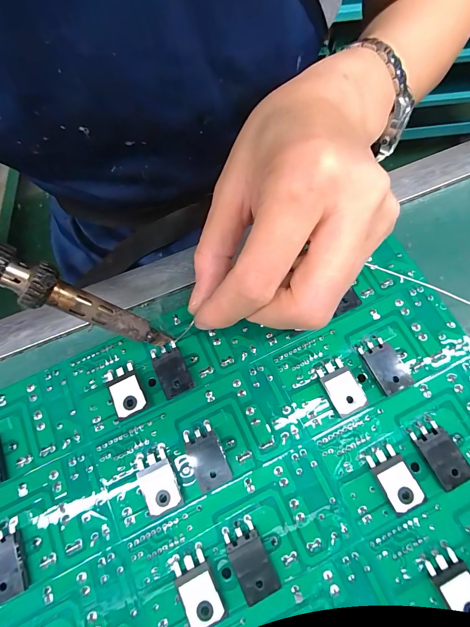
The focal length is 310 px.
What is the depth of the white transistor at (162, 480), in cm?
13.9
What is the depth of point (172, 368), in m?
0.150
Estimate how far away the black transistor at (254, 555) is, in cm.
12.9
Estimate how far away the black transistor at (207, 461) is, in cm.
14.1
